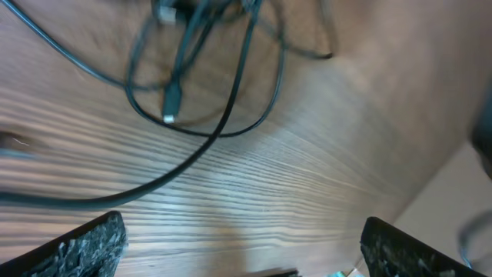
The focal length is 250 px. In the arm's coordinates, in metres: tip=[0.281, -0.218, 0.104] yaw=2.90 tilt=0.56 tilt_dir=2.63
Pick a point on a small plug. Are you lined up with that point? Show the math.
Small plug: at (171, 104)
Going straight down, the gripper lands at: (160, 105)
Gap right in the image ≈ 0.007 m
Gap up in the image ≈ 0.000 m
Image right, in the arm's axes = (cos(yaw), sin(yaw)) = (cos(2.90), sin(2.90)) = (-0.971, 0.239)
Image up, in the arm's axes = (-sin(yaw), cos(yaw)) = (-0.239, -0.971)
Move = gap right × image right + gap up × image up = 0.007 × (-0.971, 0.239) + 0.000 × (-0.239, -0.971) = (-0.007, 0.002) m
Target = tip + move = (0.281, -0.218) + (-0.007, 0.002) = (0.274, -0.216) m
Distance to move = √((-0.007)² + 0.002²) = 0.007 m
Lined up (within 0.02 m)? 0.007 < 0.02, so yes
